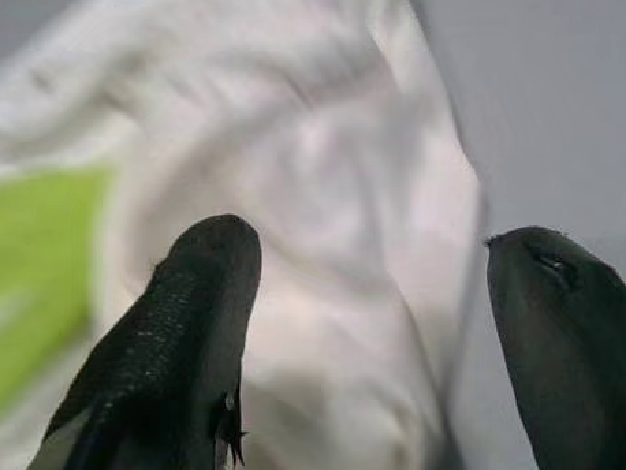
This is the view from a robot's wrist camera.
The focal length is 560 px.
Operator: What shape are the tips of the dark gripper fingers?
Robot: The tips of the gripper fingers are rounded.
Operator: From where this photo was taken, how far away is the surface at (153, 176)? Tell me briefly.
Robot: The depth of the surface at (153, 176) is 6.2 inches.
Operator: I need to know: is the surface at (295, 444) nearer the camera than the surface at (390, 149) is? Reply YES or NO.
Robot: YES.
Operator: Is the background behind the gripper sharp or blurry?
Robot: It is blurry.
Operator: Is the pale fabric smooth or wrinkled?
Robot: The fabric is wrinkled, with several loose folds.
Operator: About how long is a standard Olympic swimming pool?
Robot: A standard Olympic swimming pool is 50 metres long.
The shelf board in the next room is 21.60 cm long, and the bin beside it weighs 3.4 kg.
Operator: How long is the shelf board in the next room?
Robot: The shelf board is 21.60 cm long.
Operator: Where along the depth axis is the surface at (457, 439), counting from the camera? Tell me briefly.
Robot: In camera coordinates, the surface at (457, 439) has a depth of 5.3 inches.
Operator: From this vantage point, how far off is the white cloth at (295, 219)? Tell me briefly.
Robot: The white cloth at (295, 219) has a depth from the camera of 6.3 inches.
